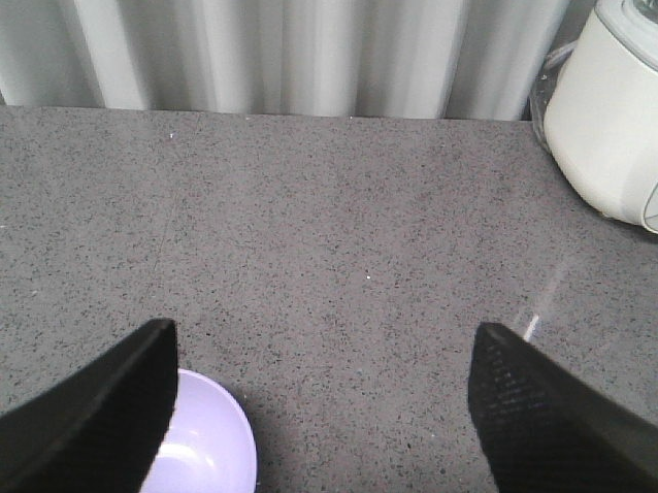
The camera is separated from the point at (x=363, y=227) by 52 centimeters.
The camera's distance to the point at (x=43, y=80) comes out to 63 centimeters.
The distance between the lens and the point at (x=324, y=226) is 52 centimeters.
distance from the point at (x=324, y=226) to the point at (x=657, y=15) is roughly 36 centimeters
From where the picture was taken, the point at (x=657, y=15) is about 45 centimeters away.
The distance between the lens and the point at (x=234, y=374) is 41 centimeters.
The image puts the point at (x=221, y=55) at a depth of 59 centimeters.
